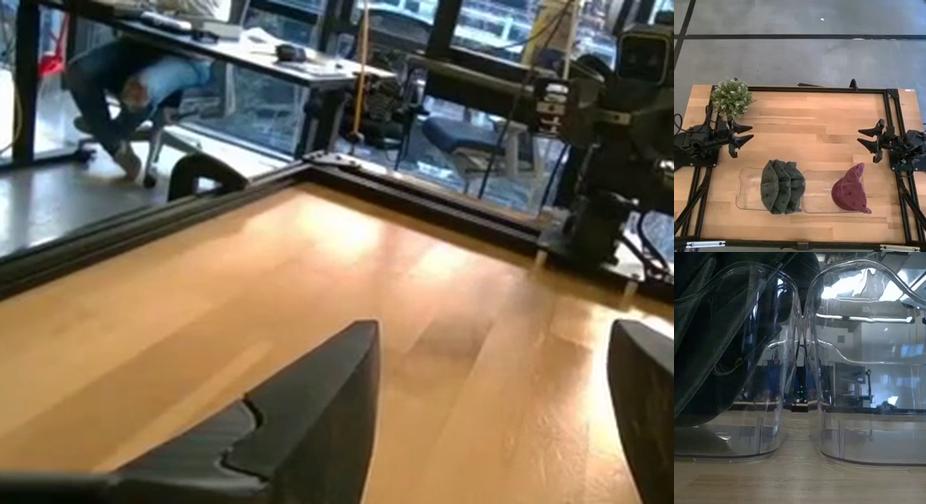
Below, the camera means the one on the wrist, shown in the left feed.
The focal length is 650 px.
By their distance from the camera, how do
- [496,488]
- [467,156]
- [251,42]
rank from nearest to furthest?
1. [496,488]
2. [251,42]
3. [467,156]

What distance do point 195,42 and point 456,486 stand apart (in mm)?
2082

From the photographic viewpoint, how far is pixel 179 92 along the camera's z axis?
3151 mm

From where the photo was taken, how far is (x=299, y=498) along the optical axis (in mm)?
64

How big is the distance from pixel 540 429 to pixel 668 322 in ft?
1.01

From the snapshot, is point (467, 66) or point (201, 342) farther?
point (467, 66)

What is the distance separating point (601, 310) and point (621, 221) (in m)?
0.12

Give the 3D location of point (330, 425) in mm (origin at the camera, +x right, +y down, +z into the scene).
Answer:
(0, 19, 70)

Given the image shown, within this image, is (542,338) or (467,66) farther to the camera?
(467,66)

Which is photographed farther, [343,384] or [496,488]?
[496,488]

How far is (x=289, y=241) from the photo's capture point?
65.1 cm

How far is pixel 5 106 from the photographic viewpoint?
366.5cm

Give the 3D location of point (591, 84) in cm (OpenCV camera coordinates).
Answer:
(23.8, -15.8, 57.0)

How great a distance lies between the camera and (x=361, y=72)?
243.3 cm

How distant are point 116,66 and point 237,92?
0.73 m

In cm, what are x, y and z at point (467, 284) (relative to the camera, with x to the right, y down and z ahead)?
(13.3, 3.3, 64.1)

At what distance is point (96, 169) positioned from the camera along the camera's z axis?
329.8 cm

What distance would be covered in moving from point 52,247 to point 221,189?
0.23 m

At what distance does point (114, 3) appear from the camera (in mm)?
2402

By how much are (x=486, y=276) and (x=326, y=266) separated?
0.17 metres

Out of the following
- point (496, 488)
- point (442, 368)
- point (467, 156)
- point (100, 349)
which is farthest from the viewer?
point (467, 156)

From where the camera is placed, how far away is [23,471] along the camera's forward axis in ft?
1.05

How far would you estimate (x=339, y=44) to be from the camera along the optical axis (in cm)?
354.8
